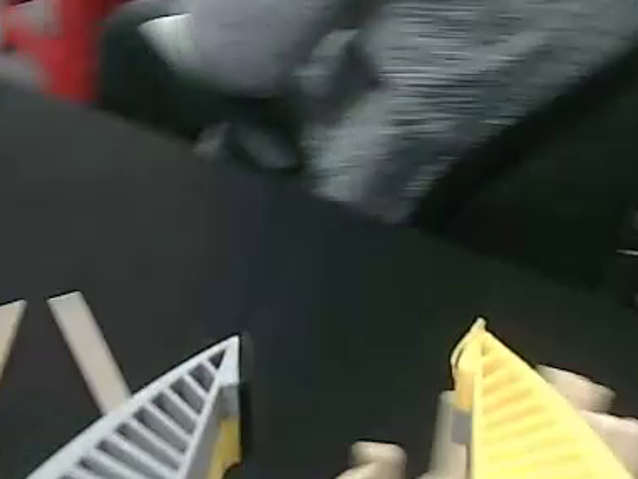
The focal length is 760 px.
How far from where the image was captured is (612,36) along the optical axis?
0.513 meters

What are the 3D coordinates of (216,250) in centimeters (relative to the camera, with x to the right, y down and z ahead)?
(-6.2, 0.7, 46.0)

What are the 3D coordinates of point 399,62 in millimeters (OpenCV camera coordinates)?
(57, -126, 543)

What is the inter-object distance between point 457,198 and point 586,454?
0.500 metres

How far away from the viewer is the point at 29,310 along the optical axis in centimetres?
39.8

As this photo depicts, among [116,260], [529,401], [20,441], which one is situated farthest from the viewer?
[116,260]

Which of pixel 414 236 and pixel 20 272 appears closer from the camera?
pixel 20 272

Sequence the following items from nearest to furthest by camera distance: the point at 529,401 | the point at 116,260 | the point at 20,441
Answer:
the point at 529,401 < the point at 20,441 < the point at 116,260

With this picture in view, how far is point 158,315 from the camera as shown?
0.416 m

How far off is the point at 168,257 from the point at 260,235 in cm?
6.2

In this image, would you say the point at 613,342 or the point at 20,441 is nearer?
the point at 20,441

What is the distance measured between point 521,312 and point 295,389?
0.168 meters

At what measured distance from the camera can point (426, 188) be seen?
1.936 feet

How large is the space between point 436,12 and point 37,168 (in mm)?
280

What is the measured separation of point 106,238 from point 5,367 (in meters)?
0.100

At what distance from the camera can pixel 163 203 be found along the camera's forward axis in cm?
47.5

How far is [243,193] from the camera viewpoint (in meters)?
0.500

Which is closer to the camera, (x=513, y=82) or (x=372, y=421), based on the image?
(x=372, y=421)

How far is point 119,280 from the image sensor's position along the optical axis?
426 millimetres

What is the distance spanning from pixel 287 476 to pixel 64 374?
0.121 m

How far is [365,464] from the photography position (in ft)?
1.270

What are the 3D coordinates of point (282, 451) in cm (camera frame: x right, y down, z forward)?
(-1.8, 10.5, 38.0)

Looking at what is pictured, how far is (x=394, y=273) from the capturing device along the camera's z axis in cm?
48.7
